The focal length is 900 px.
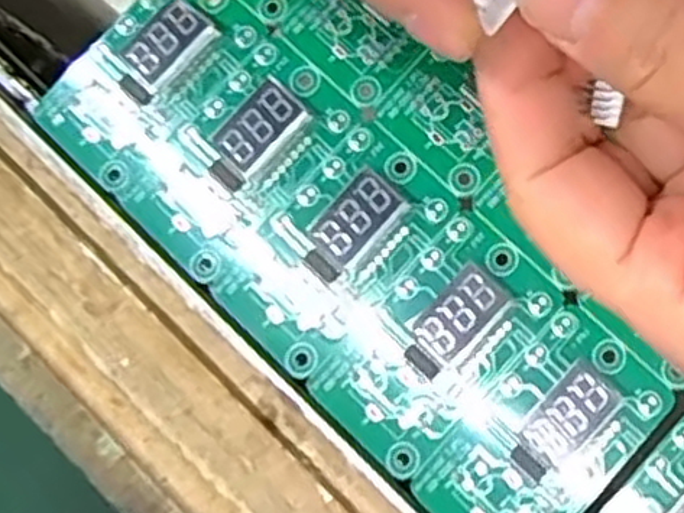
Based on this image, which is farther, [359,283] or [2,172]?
[2,172]

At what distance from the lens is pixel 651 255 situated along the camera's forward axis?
0.482 ft

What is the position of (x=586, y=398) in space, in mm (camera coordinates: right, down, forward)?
(61, 35, 221)

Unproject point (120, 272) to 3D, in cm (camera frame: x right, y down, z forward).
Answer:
(-5.4, 0.3, 25.6)

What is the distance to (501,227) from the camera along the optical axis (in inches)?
9.17

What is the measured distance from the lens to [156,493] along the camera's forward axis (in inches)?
9.56

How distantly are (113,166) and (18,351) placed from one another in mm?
53

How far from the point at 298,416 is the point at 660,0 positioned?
146mm

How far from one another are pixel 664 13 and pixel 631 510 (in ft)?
0.437

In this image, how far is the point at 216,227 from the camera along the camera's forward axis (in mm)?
257

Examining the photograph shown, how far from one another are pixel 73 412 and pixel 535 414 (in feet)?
0.378

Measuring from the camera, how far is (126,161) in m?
0.267

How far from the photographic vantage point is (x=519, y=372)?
22.7 centimetres

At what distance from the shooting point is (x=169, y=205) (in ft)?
0.858

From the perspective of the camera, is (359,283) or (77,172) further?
(77,172)

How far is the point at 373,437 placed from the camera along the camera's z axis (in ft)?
0.783

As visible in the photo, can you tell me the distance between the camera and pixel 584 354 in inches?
8.76

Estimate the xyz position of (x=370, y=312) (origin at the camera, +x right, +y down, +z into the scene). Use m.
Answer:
(0.009, 0.014, 0.241)

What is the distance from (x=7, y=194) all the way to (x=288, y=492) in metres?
0.110

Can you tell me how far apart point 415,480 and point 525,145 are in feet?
0.357
